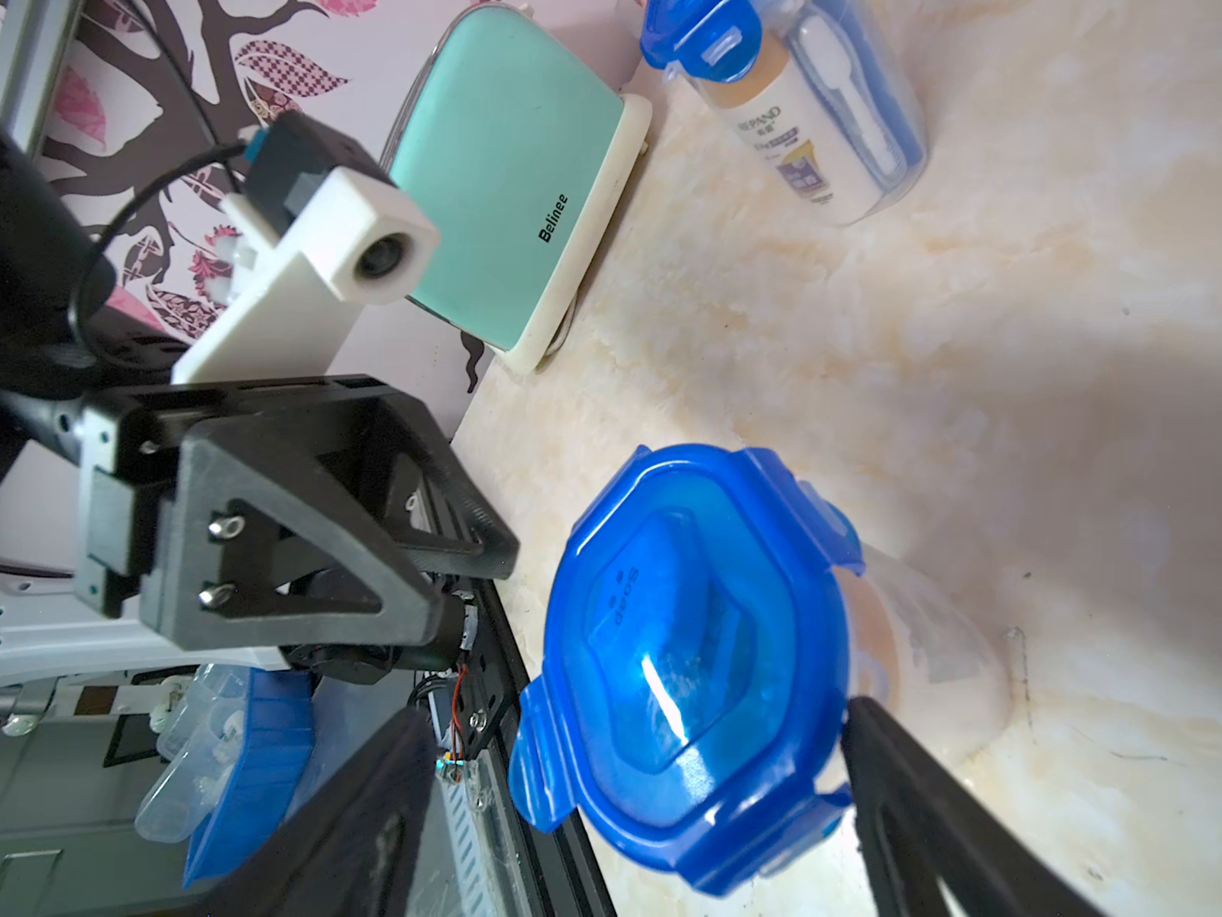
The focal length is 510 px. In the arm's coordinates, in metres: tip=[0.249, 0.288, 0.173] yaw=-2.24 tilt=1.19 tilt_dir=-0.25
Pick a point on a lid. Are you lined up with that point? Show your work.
Lid: pixel (703, 31)
Going straight down, the gripper lands at: (701, 739)
Error right in the picture ~ 0.028 m
Error up in the picture ~ 0.230 m
Picture right, in the arm's axes = (cos(yaw), sin(yaw)) = (cos(-2.24), sin(-2.24)) = (-0.620, -0.784)
Picture up, in the arm's axes = (-sin(yaw), cos(yaw)) = (0.784, -0.620)
Move = error right * picture right + error up * picture up = 0.028 * (-0.620, -0.784) + 0.230 * (0.784, -0.620) = (0.163, -0.165) m
Goal = tip + move = (0.249, 0.288) + (0.163, -0.165) = (0.412, 0.123) m
Length of the move = sqrt(0.163**2 + (-0.165)**2) = 0.232 m
Lined up (within 0.02 m)? 0.232 >= 0.02, so no
